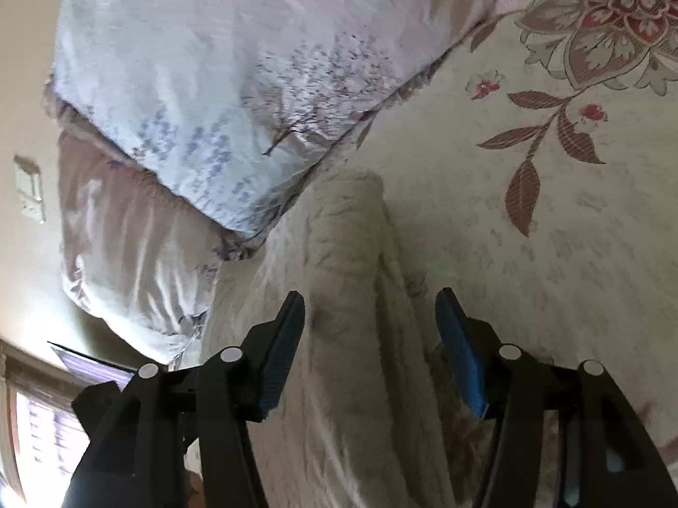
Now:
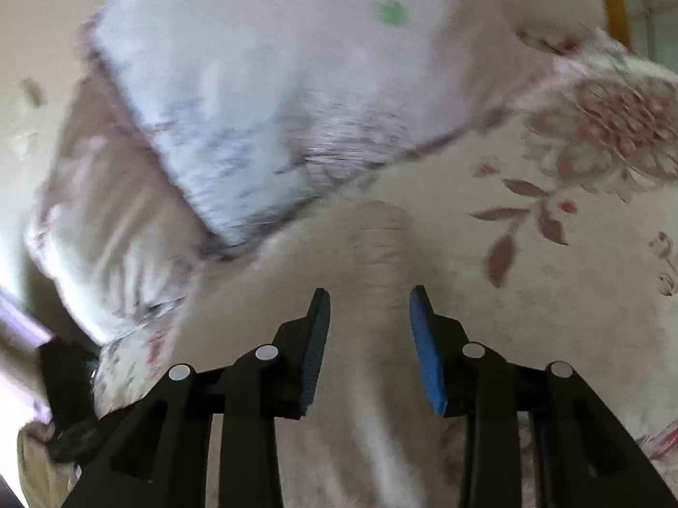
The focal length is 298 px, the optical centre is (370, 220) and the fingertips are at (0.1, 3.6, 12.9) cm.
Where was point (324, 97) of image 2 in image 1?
[279, 61]
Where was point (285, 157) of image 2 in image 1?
[266, 135]
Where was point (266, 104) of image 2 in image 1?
[225, 91]
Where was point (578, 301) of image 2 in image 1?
[628, 238]
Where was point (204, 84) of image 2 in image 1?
[160, 95]
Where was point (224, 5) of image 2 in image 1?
[150, 13]
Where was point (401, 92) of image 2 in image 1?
[360, 28]
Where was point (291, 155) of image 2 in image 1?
[271, 132]
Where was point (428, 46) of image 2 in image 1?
out of view
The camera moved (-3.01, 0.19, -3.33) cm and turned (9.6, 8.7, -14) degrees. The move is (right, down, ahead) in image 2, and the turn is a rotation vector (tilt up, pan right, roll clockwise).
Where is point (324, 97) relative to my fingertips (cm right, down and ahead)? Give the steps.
In image 1: (279, 61)
Lens distortion: large, but it mostly cancels out here
With the camera's turn undone = (279, 61) rotated by (-9.6, -8.7, 14) degrees = (272, 93)
Shift in x = 272 − 324 = -52 px
Pixels from centre = 272 − 370 = -98 px
Depth = (focal length × move right − pixels from centre × move ahead) / shift = (298 × (-3.01) − (-98) × (-3.33)) / (-52) = (-896.98 − 326.34) / (-52) = -1223.32 / (-52) = 23.5 cm
Right of the camera ≈ -3.9 cm
Down from the camera ≈ -10.5 cm
From the fingertips = (right, down, depth) − fingertips = (-3.9, -10.5, 23.5) − (0.1, 3.6, 12.9) = (-4.0, -14.1, 10.6) cm
Between the fingers? no
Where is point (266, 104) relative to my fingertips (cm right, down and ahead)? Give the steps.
In image 1: (225, 91)
Lens distortion: too large to triangulate
Depth ≈ 23.0 cm
Right of the camera ≈ -8.9 cm
Down from the camera ≈ -9.9 cm
From the fingertips = (right, down, depth) − fingertips = (-8.9, -9.9, 23.0) − (0.1, 3.6, 12.9) = (-9.0, -13.5, 10.1) cm
Between the fingers? no
